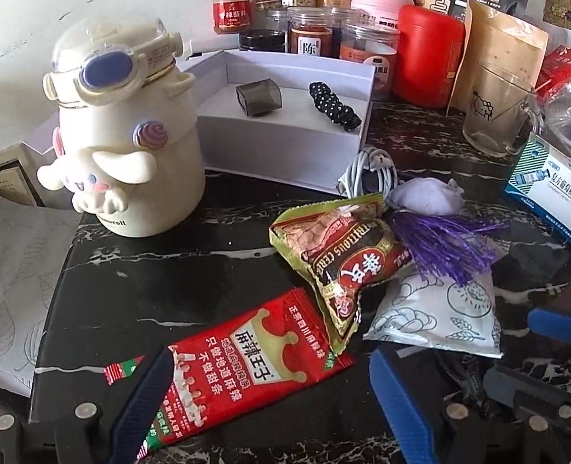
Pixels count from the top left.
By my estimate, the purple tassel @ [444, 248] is 0.18 metres from the camera.
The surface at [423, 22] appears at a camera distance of 0.37 metres.
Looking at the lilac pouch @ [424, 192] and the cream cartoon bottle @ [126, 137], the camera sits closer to the cream cartoon bottle.
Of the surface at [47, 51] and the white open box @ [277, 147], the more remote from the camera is the surface at [47, 51].
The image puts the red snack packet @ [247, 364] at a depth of 0.18 metres.
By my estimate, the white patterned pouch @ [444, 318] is 0.16 metres from the camera.
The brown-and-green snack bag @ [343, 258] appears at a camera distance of 0.19 metres.
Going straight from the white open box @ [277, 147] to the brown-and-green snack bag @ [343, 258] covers 0.14 metres.
